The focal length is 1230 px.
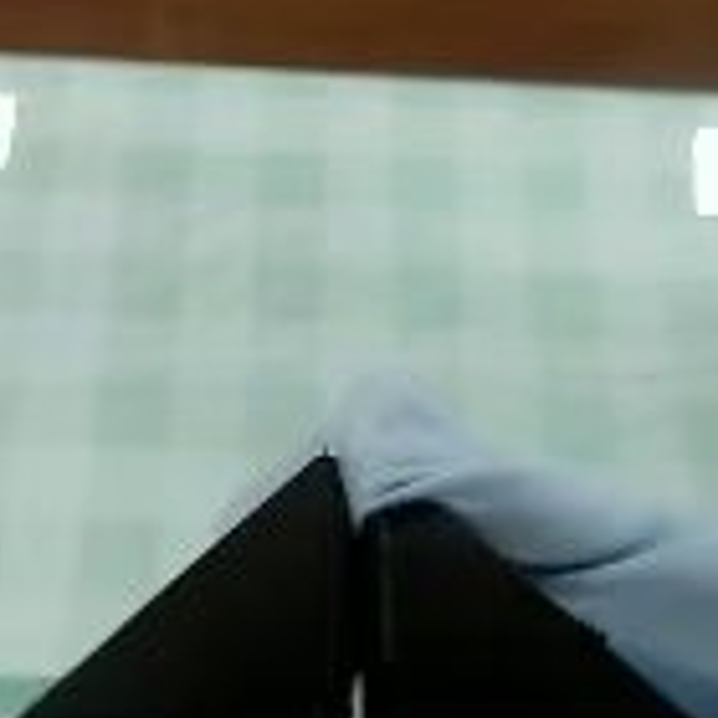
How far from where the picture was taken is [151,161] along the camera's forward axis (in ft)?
2.277

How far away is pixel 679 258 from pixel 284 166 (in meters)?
0.229

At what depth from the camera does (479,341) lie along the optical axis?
66.4 cm

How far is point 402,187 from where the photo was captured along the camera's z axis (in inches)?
27.70

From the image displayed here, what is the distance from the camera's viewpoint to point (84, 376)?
636mm

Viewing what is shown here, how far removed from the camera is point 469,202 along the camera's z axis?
0.703 m

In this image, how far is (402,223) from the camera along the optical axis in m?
0.696

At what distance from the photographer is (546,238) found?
69.4cm

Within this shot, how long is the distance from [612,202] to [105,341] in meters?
0.296

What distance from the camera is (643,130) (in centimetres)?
72.5

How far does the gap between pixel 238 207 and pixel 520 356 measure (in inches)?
6.93

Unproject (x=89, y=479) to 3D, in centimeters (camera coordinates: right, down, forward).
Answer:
(-13.3, 6.0, 61.3)

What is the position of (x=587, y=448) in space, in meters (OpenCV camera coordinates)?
(0.118, 0.046, 0.639)

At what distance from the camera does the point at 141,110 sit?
2.323 feet

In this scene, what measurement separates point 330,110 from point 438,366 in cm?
17.1

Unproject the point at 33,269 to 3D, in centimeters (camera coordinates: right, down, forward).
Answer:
(-17.4, -4.8, 66.1)

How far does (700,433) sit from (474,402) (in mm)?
119

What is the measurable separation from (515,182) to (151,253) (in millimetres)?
212
